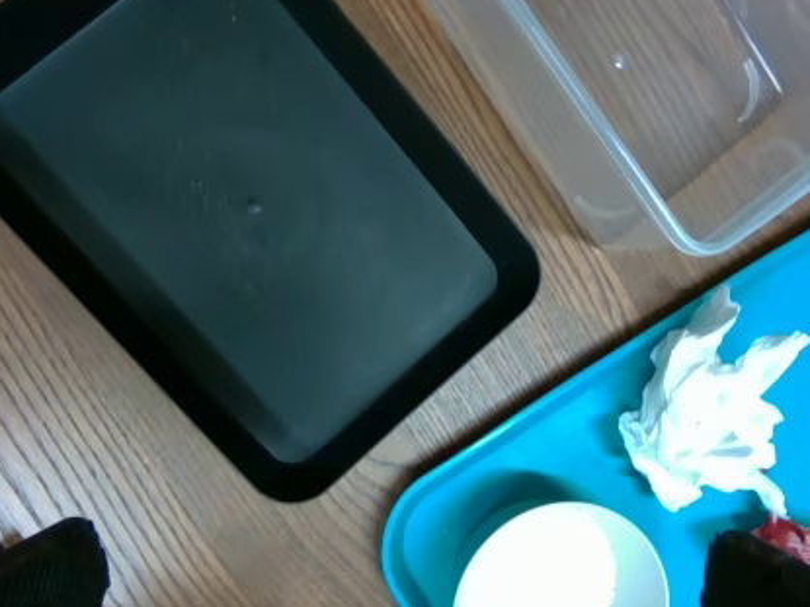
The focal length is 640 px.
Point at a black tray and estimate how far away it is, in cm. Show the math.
Position in the image: (211, 161)
Opposite edges: (90, 307), (369, 51)
Apparent size = sqrt((369 - 90)**2 + (307 - 51)**2) = 379 px
Actual size ~ 20.4 cm
Distance = focal length * actual size / apparent size = 640 * 20.4 / 379 = 34.4 cm
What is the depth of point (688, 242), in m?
0.280
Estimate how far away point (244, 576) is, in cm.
34.9
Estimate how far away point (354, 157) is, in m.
0.352
